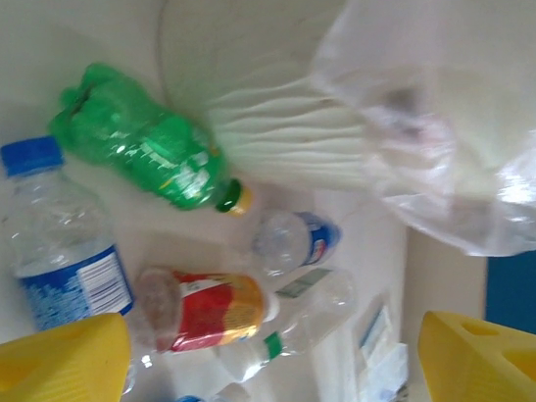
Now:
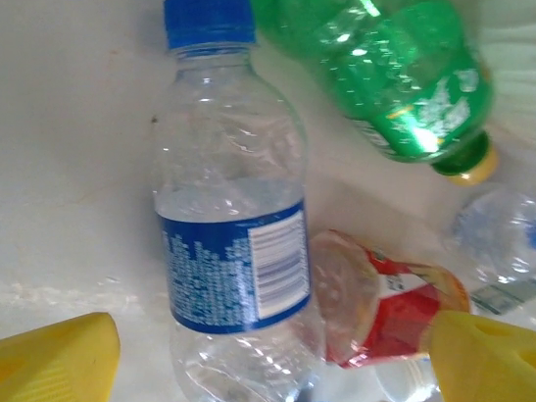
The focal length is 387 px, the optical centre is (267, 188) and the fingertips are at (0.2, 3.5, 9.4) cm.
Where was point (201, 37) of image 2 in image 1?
[28, 166]
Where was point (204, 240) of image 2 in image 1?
[51, 282]
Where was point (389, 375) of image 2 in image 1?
[229, 363]
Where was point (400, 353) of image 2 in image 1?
[210, 333]
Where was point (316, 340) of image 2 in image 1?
[148, 338]
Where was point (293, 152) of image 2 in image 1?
[99, 221]
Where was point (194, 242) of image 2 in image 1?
[44, 286]
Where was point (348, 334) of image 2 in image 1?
[170, 330]
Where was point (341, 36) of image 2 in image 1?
[116, 150]
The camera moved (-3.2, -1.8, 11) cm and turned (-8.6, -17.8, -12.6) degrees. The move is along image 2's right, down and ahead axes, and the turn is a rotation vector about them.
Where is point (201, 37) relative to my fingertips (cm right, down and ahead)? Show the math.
In image 1: (28, 166)
Lens distortion: small
With the camera's turn undone = (28, 166) rotated by (8.6, 17.8, 12.6) degrees = (182, 79)
Shift in y = 79 − 37 = 42 px
Pixels from centre = 79 − 188 = -109 px
Depth = (focal length × move down − pixels from centre × move ahead) ÷ shift = (387 × (-1.8) − (-109) × 11) ÷ 42 = (-696.6 − (-1199)) ÷ 42 = 502.4 ÷ 42 = 12.0 cm
Right of the camera = (x − centre x) × depth ÷ focal length = (201 − 267) × 12.0 ÷ 387 = -2.0 cm
Down from the camera = (y − centre y) × depth ÷ focal length = (37 − 188) × 12.0 ÷ 387 = -4.7 cm
Offset = (right, down, depth) − fingertips = (-2.0, -4.7, 12.0) − (0.2, 3.5, 9.4) = (-2.2, -8.2, 2.6) cm
Between the fingers? no
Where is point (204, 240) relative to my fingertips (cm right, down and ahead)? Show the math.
In image 1: (51, 282)
Lens distortion: small
With the camera's turn undone = (51, 282) rotated by (8.6, 17.8, 12.6) degrees = (184, 185)
Shift in y = 185 − 240 = -55 px
Pixels from centre = 185 − 188 = -3 px
Depth = (focal length × move down − pixels from centre × move ahead) ÷ shift = (387 × (-1.8) − (-3) × 11) ÷ (-55) = (-696.6 − (-33)) ÷ (-55) = -663.6 ÷ (-55) = 12.1 cm
Right of the camera = (x − centre x) × depth ÷ focal length = (204 − 267) × 12.1 ÷ 387 = -2.0 cm
Down from the camera = (y − centre y) × depth ÷ focal length = (240 − 188) × 12.1 ÷ 387 = 1.6 cm
Offset = (right, down, depth) − fingertips = (-2.0, 1.6, 12.1) − (0.2, 3.5, 9.4) = (-2.2, -1.9, 2.7) cm
Between the fingers? no
